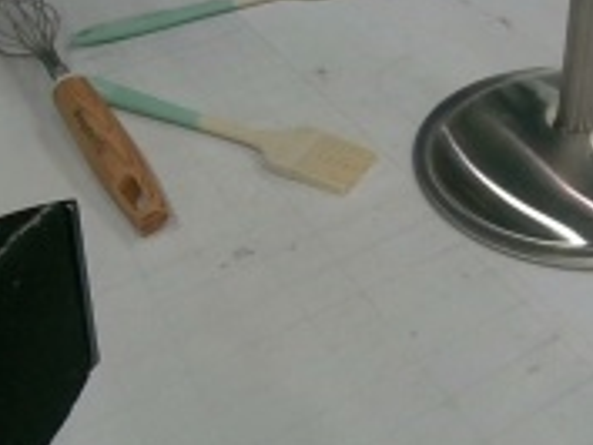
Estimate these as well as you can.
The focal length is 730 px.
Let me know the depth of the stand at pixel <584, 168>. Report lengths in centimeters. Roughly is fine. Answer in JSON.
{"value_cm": 31}
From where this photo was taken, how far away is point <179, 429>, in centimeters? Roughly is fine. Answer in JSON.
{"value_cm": 25}
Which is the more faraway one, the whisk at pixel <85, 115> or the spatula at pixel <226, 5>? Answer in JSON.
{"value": "spatula"}
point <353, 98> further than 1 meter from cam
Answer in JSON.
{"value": false}
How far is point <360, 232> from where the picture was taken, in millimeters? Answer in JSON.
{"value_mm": 311}
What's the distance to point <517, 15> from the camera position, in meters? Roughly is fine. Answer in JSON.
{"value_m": 0.43}
